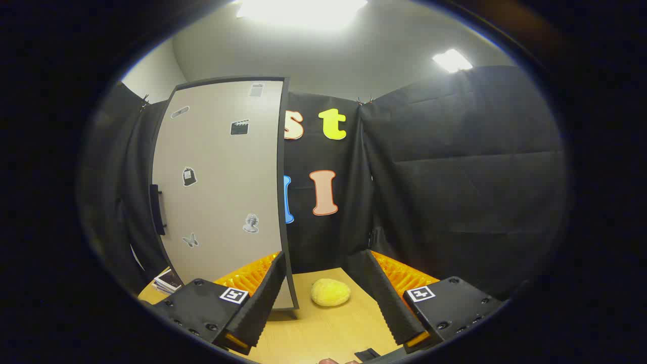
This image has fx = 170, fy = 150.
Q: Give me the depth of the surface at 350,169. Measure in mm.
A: 1038 millimeters.
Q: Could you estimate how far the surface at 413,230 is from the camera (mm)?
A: 606 millimeters.
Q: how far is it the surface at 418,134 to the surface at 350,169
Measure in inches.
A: 20.6 inches.
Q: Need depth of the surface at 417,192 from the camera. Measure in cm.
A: 59.9 centimeters.
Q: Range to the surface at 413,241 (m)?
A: 0.593 meters.
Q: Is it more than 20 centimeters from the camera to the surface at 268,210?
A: Yes.
